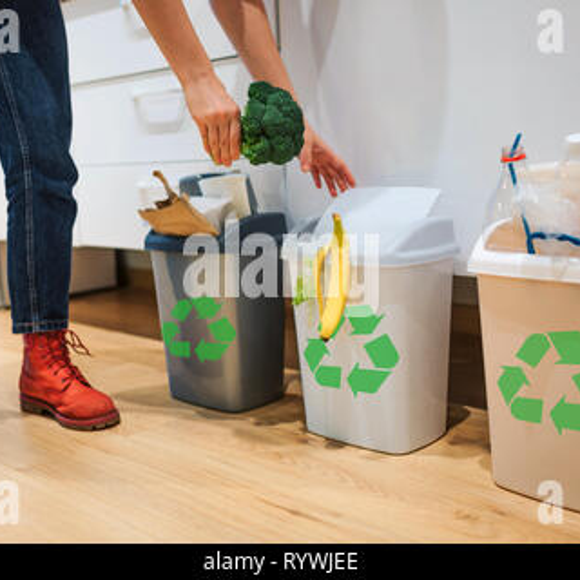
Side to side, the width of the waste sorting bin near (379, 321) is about 22 centimetres.
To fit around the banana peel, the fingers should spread 5 centimetres.
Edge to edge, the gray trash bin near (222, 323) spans 20 centimetres.
